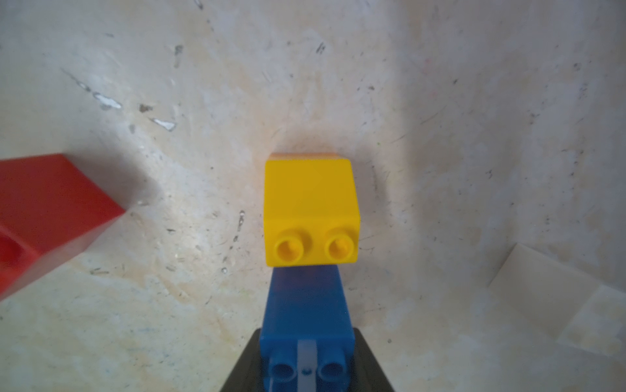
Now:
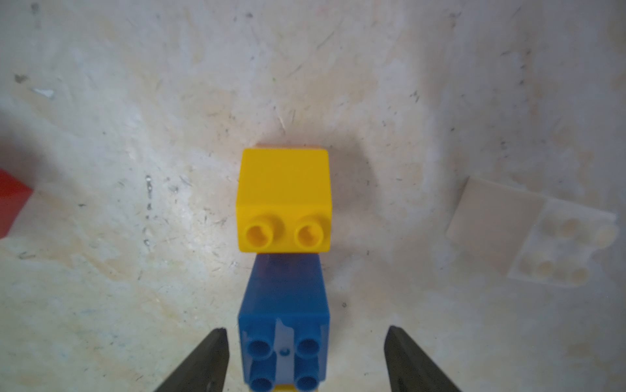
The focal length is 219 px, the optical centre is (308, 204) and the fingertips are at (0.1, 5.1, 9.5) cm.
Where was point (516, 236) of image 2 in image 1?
[568, 310]
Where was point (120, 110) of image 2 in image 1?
[233, 149]
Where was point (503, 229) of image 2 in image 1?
[554, 300]
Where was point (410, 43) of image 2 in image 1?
[496, 132]
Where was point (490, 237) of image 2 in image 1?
[539, 304]
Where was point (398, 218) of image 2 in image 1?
[452, 270]
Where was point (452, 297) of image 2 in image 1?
[480, 341]
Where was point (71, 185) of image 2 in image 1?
[165, 210]
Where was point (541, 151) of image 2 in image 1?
[575, 229]
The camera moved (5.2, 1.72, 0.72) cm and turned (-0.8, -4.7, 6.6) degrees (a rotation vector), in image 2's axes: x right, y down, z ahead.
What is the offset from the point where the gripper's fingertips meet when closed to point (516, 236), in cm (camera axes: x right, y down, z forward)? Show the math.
Same point in image 1: (568, 310)
Lens distortion: small
Without the rotation = (568, 310) rotated by (0.8, 4.7, -6.6) degrees = (626, 283)
Shift in x = 626 − 516 = 110 px
Pixels from centre = 626 − 308 = 318 px
Depth = (focal length × move right − pixels from centre × move ahead) ÷ shift = (219 × 5.2 − 318 × 0.72) ÷ 110 = (1138.8 − 228.96) ÷ 110 = 909.84 ÷ 110 = 8.3 cm
Right of the camera = (x − centre x) × depth ÷ focal length = (516 − 308) × 8.3 ÷ 219 = 7.9 cm
Down from the camera = (y − centre y) × depth ÷ focal length = (236 − 204) × 8.3 ÷ 219 = 1.2 cm
From the fingertips = (right, down, depth) − fingertips = (7.9, 1.2, 8.3) − (0.1, 5.1, 9.5) = (7.8, -3.9, -1.2) cm
If I closed now, would that point be between the fingertips? no
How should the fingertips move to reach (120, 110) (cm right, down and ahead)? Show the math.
Same point in image 1: (233, 149)
Lens distortion: small
Without the rotation = (233, 149) rotated by (0.8, 4.7, -6.6) degrees = (247, 155)
Shift in x = 247 − 120 = 127 px
Pixels from centre = 247 − 308 = -61 px
Depth = (focal length × move right − pixels from centre × move ahead) ÷ shift = (219 × 5.2 − (-61) × 0.72) ÷ 127 = (1138.8 − (-43.92)) ÷ 127 = 1182.72 ÷ 127 = 9.3 cm
Right of the camera ≈ -8.0 cm
Down from the camera ≈ -3.7 cm
From the fingertips = (right, down, depth) − fingertips = (-8.0, -3.7, 9.3) − (0.1, 5.1, 9.5) = (-8.1, -8.8, -0.2) cm
If I closed now, would that point be between the fingertips? no
